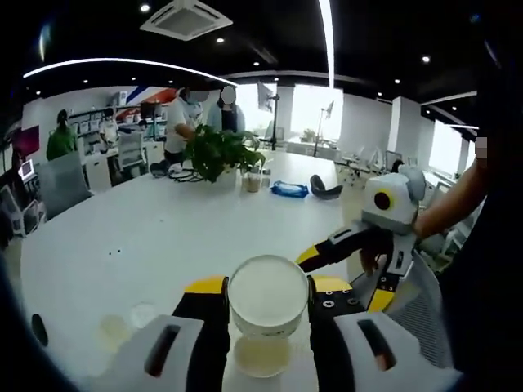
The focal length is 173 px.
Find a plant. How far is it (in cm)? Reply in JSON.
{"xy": [219, 151], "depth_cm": 67.8}
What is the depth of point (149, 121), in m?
3.195
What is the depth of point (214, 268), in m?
0.379
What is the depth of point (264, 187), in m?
0.888
